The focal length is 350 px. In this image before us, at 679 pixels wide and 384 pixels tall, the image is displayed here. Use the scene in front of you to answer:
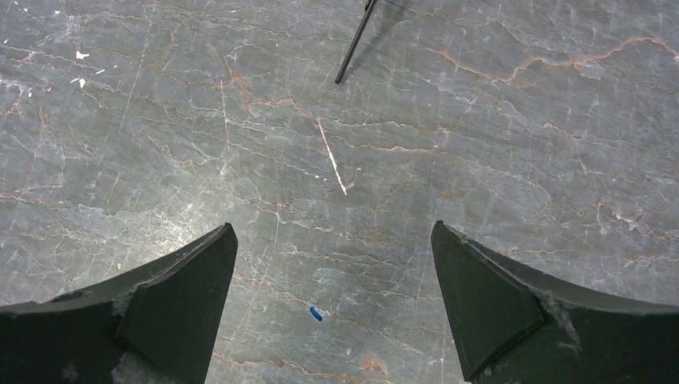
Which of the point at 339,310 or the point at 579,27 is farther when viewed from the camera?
the point at 579,27

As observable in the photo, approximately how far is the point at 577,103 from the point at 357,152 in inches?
7.93

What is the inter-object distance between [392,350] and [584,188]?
21.1 cm

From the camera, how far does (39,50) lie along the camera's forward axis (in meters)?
0.29

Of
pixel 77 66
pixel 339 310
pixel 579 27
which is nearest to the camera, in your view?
pixel 339 310

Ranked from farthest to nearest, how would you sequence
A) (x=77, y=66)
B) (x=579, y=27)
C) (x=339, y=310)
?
(x=579, y=27)
(x=77, y=66)
(x=339, y=310)

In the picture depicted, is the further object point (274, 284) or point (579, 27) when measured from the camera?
point (579, 27)

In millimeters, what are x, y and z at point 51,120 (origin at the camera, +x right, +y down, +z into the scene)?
(-236, -60, 283)

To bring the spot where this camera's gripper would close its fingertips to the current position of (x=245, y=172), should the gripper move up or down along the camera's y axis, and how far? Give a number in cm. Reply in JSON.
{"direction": "up", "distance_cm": 3.4}

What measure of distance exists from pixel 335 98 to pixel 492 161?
14.4cm

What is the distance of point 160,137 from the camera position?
11.20 inches

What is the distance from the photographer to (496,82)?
0.30 metres

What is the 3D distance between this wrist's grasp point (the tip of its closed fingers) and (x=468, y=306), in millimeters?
62

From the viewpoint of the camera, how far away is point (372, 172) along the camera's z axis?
287 mm

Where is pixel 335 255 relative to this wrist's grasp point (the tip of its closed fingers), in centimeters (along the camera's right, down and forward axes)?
(0.0, 3.3, 12.7)

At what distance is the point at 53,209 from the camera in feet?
0.90

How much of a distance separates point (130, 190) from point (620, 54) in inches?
17.49

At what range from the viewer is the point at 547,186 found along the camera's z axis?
29.1 centimetres

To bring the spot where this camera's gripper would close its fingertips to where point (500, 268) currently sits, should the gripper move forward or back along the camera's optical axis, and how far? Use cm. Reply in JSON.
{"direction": "back", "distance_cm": 5.7}

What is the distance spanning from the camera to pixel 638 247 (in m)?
0.29

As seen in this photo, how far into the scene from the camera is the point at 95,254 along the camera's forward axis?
269 millimetres

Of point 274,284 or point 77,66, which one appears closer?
point 274,284

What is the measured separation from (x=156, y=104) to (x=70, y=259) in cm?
14.0

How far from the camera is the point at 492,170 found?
0.956 feet

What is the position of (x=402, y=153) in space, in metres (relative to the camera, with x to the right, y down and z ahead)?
(0.054, -0.034, 0.290)

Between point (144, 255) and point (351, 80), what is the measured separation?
0.22 metres

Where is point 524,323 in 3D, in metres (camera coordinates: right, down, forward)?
(0.041, 0.028, 0.075)
